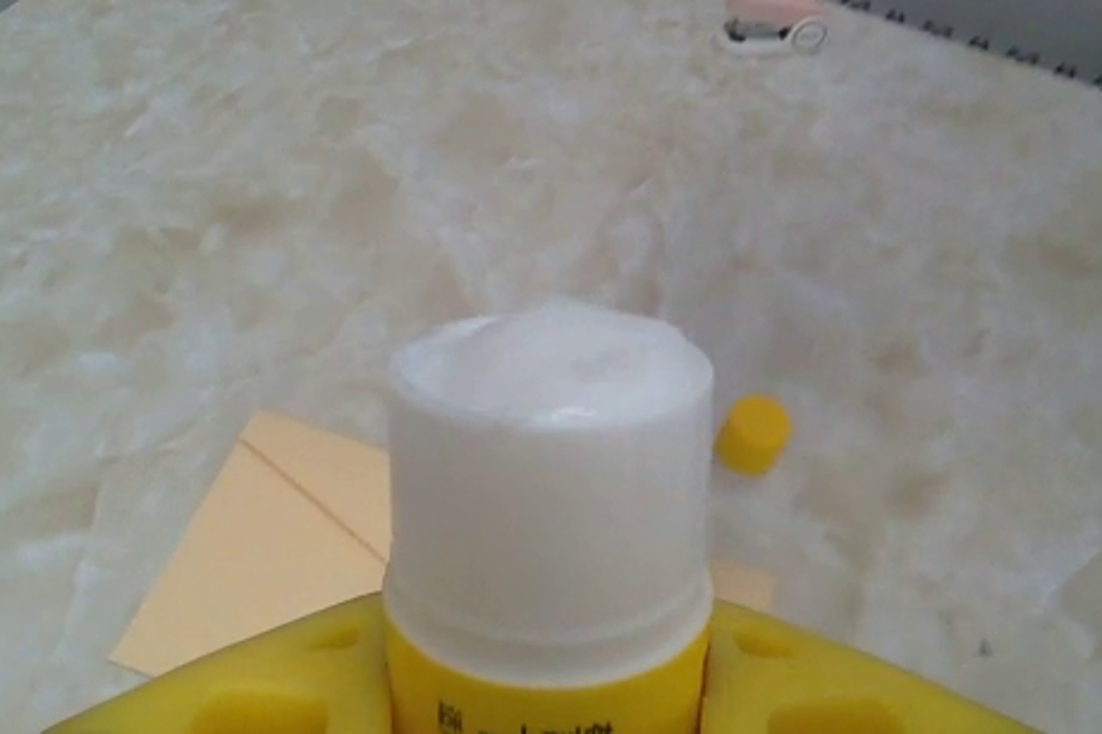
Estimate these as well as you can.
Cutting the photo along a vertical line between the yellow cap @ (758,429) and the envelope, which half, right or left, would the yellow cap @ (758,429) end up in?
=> right
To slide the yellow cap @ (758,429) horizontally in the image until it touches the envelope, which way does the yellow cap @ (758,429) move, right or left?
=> left
